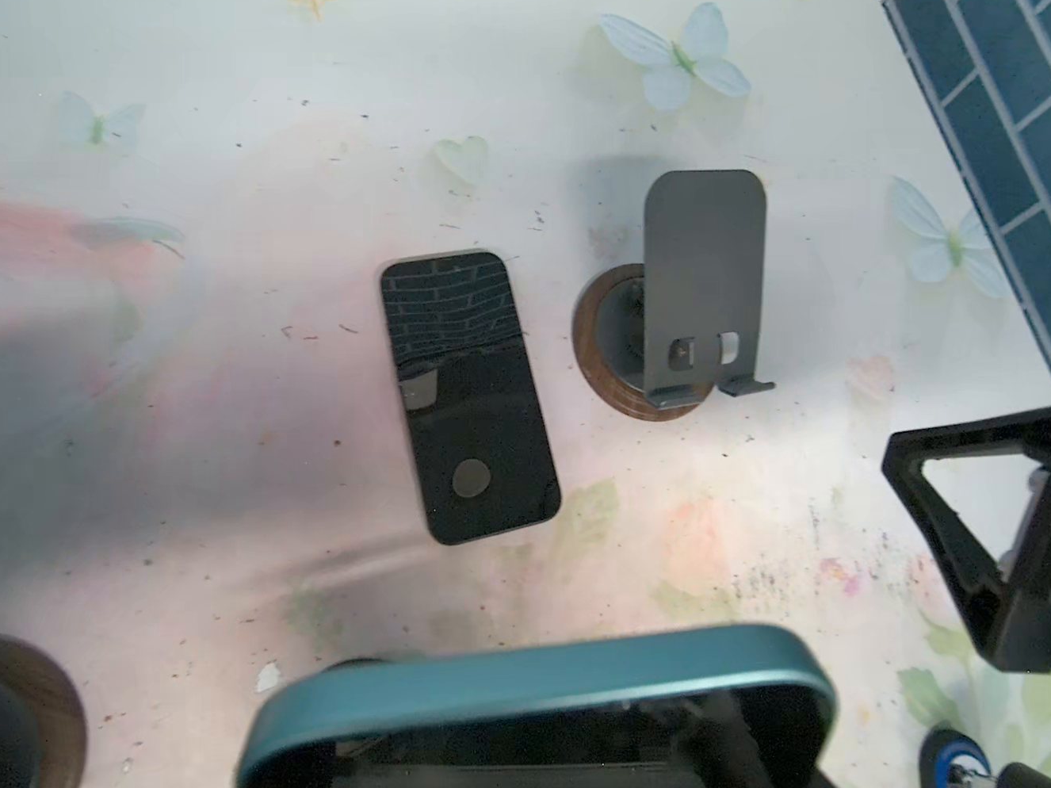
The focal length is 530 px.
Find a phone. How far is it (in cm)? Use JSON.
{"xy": [489, 485], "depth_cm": 28.0}
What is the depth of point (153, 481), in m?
0.253
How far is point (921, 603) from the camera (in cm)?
32.3
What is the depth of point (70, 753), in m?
0.220
